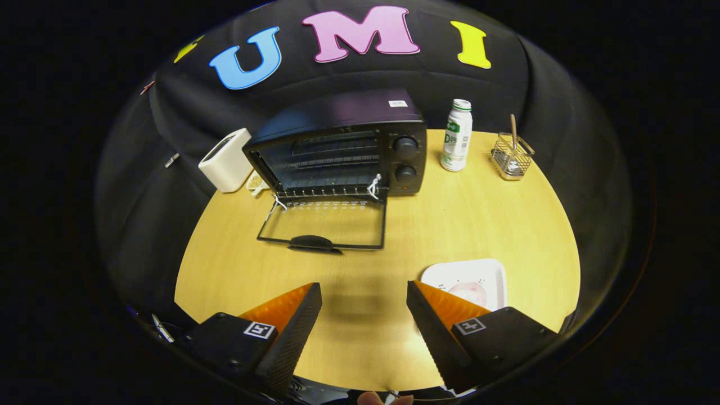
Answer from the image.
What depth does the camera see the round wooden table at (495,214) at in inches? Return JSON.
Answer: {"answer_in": 12.5}
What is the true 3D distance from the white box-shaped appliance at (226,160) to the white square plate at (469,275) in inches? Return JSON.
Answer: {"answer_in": 27.5}
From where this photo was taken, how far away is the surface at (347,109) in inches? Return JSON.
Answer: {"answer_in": 11.3}
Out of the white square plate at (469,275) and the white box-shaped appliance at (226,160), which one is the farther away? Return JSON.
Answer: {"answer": "white box-shaped appliance"}
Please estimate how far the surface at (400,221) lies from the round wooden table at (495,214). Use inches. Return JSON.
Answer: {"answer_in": 8.2}
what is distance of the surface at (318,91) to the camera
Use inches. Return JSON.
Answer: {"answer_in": 20.3}
